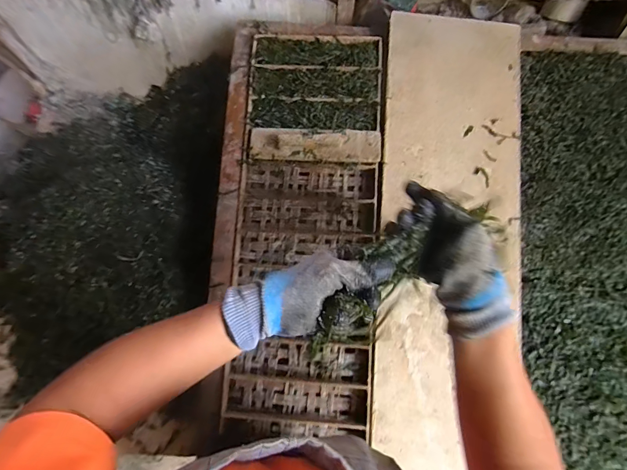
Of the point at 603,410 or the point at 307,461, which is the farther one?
the point at 603,410

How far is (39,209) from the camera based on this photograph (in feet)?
1.953

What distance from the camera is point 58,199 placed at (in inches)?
23.86

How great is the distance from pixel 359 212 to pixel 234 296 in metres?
0.329

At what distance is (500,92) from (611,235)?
0.986 feet

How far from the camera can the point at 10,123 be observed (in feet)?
4.368

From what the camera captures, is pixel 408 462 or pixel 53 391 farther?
pixel 408 462

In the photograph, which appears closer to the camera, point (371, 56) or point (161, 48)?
point (371, 56)

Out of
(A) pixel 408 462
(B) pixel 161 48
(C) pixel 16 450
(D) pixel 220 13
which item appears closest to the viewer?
(C) pixel 16 450

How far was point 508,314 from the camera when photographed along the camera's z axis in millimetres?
342

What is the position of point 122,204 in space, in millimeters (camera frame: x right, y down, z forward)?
(-349, -57, 635)

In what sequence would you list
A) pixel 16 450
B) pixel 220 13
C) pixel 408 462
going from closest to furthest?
pixel 16 450 → pixel 408 462 → pixel 220 13

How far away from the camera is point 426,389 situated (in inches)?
21.39

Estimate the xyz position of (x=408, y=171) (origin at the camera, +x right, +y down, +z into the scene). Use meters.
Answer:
(0.159, -0.106, 0.580)

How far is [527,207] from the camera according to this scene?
59.3 centimetres

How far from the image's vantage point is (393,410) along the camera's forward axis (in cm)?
53.7

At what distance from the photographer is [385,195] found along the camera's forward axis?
57.4 cm

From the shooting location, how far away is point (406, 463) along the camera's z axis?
0.532 meters

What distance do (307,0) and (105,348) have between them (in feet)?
2.242

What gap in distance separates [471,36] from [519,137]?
0.195 meters

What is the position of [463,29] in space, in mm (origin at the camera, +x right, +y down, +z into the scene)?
(262, -358, 606)

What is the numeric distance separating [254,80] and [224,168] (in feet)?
0.552

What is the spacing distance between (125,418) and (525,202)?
0.637 meters
